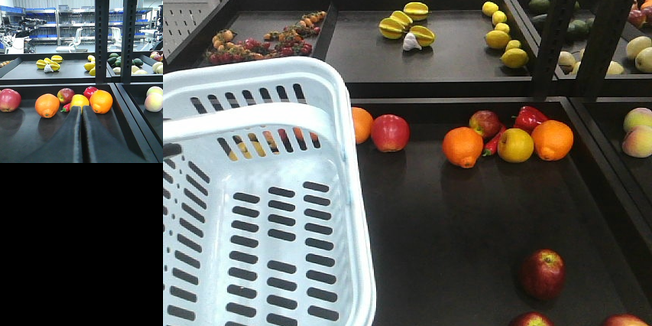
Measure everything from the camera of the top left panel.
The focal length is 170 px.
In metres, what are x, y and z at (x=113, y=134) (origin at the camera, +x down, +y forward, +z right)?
(0.176, 0.568, 0.105)

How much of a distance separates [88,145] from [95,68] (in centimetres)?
75.1

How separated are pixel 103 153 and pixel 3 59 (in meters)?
1.704

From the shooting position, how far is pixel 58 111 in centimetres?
71.5

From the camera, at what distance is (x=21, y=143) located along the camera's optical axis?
1.754ft

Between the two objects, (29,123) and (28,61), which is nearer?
(29,123)

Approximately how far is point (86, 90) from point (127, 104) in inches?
8.18

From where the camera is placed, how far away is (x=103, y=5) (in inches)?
27.99

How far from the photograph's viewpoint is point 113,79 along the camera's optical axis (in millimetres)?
907

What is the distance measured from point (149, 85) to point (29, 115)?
0.557 m

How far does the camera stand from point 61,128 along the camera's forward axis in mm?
86

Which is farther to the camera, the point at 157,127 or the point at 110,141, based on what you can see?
the point at 157,127

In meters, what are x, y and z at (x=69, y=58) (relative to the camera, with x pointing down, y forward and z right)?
(-0.218, 1.586, -0.116)

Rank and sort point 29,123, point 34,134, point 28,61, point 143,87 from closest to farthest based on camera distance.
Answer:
point 34,134 → point 29,123 → point 143,87 → point 28,61

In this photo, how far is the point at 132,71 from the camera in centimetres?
103.0

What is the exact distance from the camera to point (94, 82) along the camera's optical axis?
0.912 metres

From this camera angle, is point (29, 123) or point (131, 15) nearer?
point (29, 123)

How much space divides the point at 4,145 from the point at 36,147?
102 mm

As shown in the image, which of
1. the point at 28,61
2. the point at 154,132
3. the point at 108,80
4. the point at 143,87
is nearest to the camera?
the point at 154,132

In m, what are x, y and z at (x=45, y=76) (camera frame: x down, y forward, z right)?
(-0.036, 1.156, -0.248)

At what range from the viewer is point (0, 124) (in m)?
0.636

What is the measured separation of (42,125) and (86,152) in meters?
0.571

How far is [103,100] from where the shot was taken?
65.5cm
